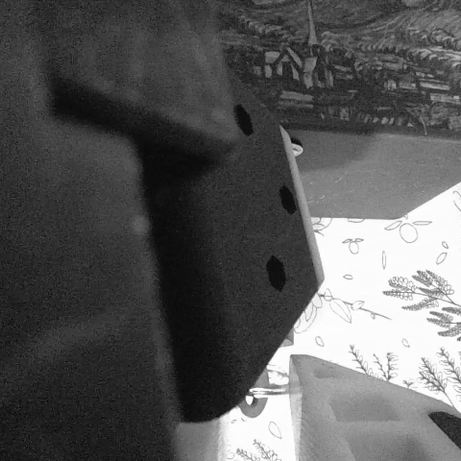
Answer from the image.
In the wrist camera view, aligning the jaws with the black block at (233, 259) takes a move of 0.2 inches to the left and 1.8 inches up.
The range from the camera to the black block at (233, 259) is 2.1 inches.
